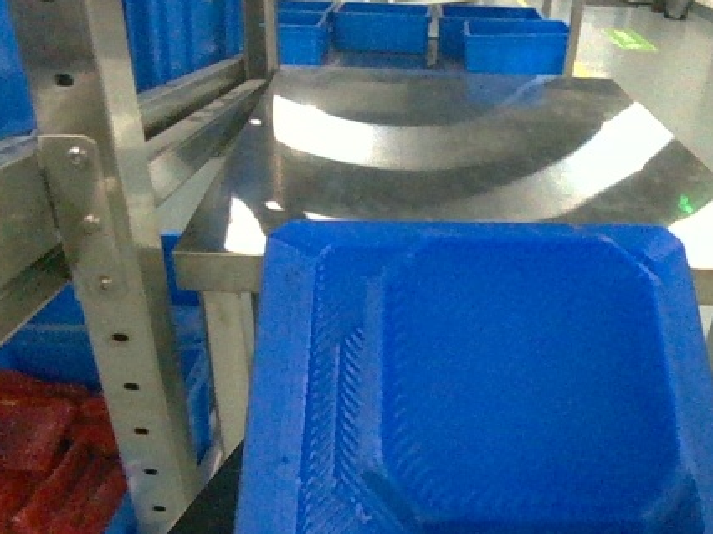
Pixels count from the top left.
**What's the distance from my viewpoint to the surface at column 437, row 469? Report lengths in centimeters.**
Maybe 6.0 cm.

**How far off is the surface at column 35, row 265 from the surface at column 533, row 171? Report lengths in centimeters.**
My estimate is 50.6 cm.

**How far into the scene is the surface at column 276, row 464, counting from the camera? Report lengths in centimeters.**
Roughly 6.2 cm.

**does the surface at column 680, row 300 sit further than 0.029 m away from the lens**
yes

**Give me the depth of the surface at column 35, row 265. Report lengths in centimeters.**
Maybe 46.6 cm.

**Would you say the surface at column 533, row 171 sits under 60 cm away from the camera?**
no

